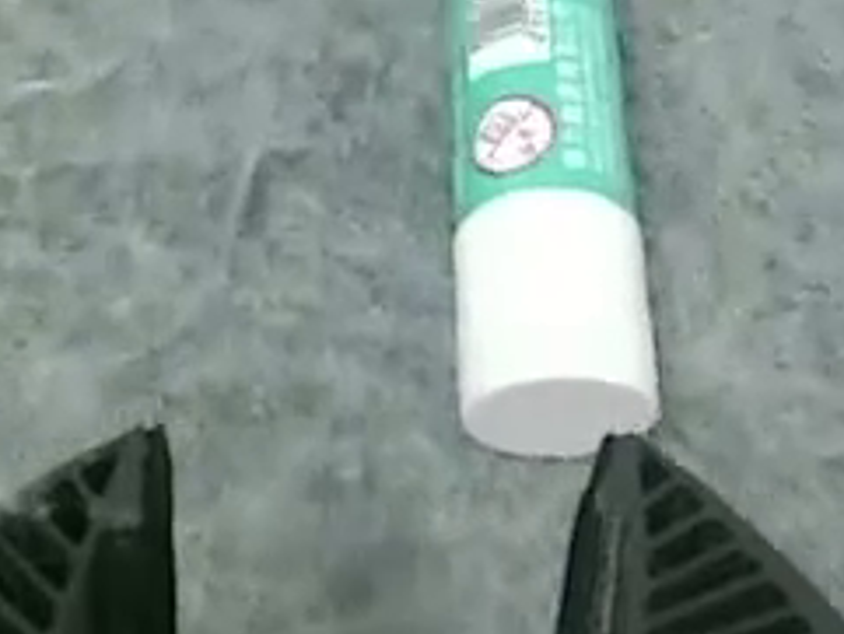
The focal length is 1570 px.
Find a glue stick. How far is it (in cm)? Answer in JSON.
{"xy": [555, 306], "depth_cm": 21.5}
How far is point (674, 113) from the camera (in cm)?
26.2
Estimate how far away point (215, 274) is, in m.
0.222
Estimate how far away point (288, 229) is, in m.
0.228
